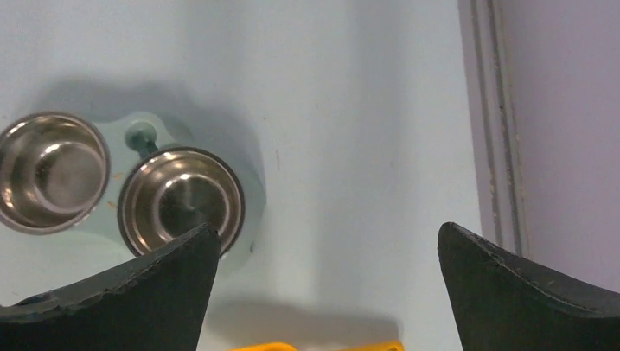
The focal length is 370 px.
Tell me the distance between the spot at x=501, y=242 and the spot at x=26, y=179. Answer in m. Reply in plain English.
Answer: The spot at x=26, y=179 lies at a distance from the spot at x=501, y=242 of about 0.564 metres.
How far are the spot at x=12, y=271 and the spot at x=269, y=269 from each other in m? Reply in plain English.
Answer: Measured in 3D, the distance from the spot at x=12, y=271 to the spot at x=269, y=269 is 0.295 metres.
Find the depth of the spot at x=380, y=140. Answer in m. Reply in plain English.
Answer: The z-distance from the camera to the spot at x=380, y=140 is 0.462 metres.
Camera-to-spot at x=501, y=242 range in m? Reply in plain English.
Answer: Measured from the camera, the spot at x=501, y=242 is 0.446 metres away.
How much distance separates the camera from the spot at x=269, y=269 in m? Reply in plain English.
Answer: The camera is separated from the spot at x=269, y=269 by 0.437 metres.
